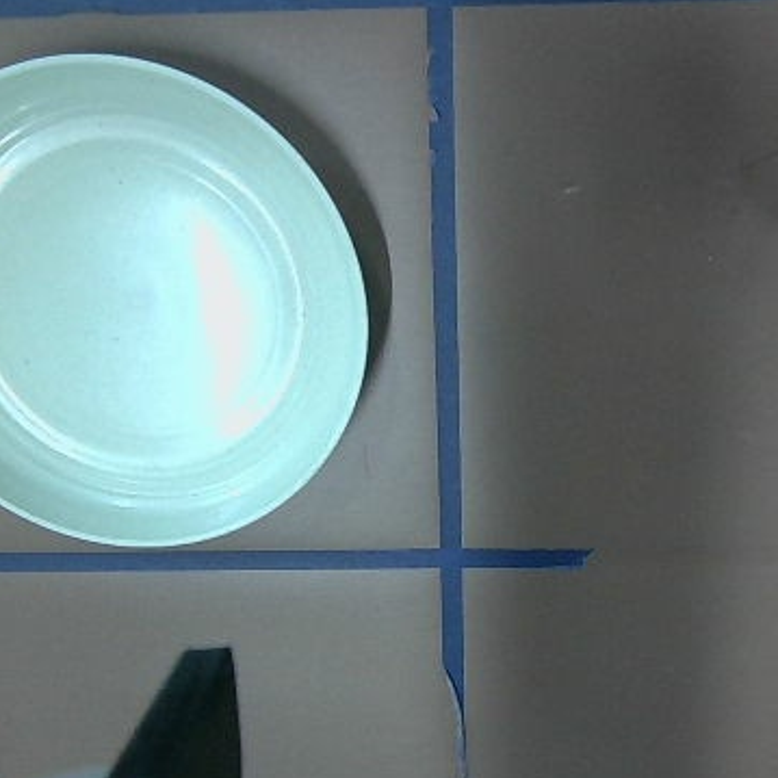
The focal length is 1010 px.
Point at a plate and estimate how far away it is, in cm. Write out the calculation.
Position in the image: (118, 297)
Endpoints: (118, 57), (118, 542)
Span in the image = 542 - 57 = 485 px
Physical span: about 19.8 cm
Depth = focal length * physical span / span in the image = 1010 * 19.8 / 485 = 41.2 cm
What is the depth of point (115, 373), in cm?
42.7
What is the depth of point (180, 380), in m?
0.427
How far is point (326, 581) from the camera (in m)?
0.468
